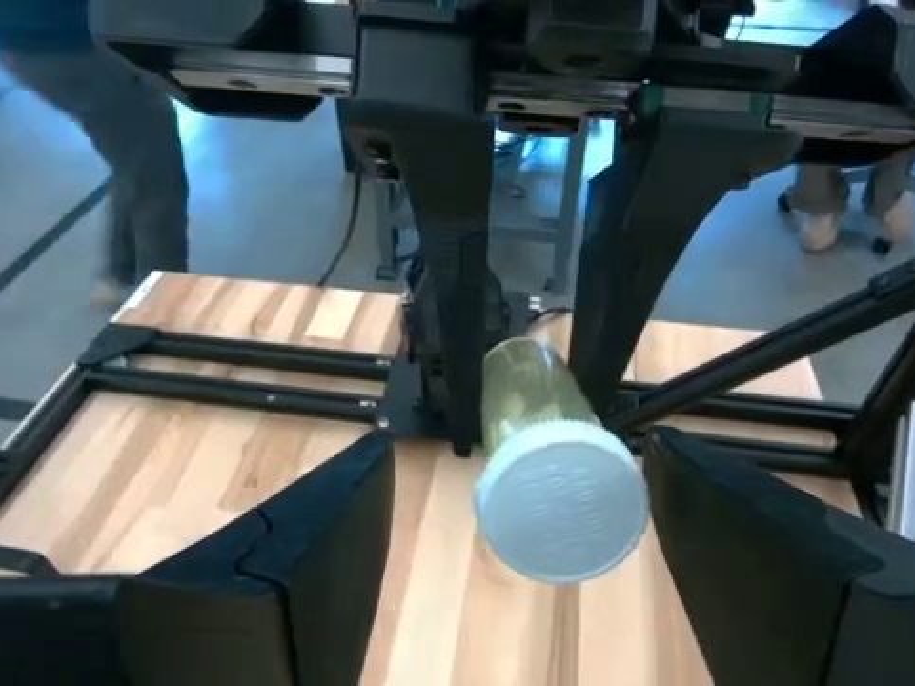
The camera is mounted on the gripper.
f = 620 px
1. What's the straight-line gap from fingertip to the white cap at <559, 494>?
The fingertips are 13 mm from the white cap at <559, 494>.
